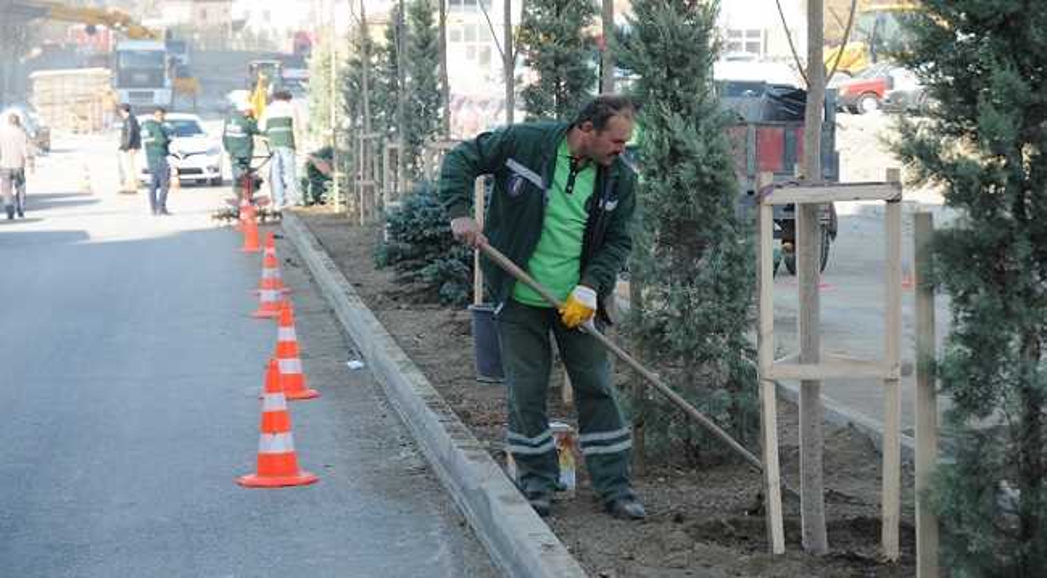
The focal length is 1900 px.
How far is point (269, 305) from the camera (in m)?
17.05
